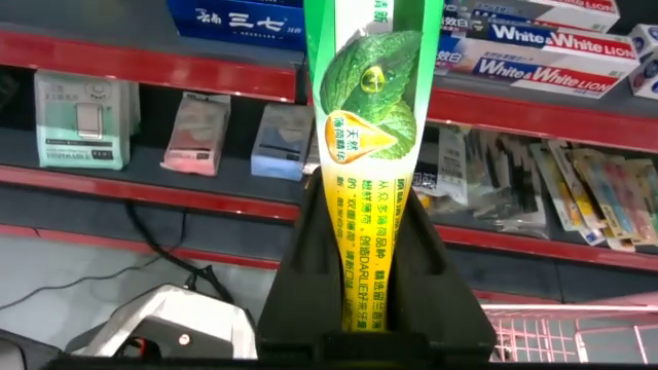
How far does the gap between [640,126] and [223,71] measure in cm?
49.4

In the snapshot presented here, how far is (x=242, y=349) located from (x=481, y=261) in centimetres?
81.8

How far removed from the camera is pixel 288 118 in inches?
32.52

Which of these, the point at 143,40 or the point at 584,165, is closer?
the point at 143,40

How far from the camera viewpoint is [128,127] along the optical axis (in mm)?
781

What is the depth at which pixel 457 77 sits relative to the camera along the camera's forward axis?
0.391m

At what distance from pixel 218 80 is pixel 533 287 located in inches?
46.87

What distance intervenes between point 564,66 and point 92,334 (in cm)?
127.3

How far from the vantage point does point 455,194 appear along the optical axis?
0.696 metres

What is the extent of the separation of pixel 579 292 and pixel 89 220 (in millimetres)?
1664

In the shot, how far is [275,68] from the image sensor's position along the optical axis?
1.272 feet

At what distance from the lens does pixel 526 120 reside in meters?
0.395

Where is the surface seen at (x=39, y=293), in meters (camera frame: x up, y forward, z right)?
(-0.366, 1.160, -0.977)

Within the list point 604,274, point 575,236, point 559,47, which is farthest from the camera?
point 604,274

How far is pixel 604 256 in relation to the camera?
2.523ft

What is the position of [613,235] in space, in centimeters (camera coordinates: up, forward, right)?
(-11.1, 75.3, 65.7)

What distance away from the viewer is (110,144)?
0.759 meters

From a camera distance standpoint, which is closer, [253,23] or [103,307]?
[253,23]

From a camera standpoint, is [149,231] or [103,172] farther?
[149,231]

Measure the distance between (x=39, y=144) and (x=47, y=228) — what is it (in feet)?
1.729

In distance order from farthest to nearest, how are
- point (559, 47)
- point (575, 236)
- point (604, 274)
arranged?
point (604, 274)
point (575, 236)
point (559, 47)

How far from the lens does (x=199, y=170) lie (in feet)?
2.554

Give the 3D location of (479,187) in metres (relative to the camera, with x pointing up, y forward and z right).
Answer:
(-0.002, 0.747, 0.347)
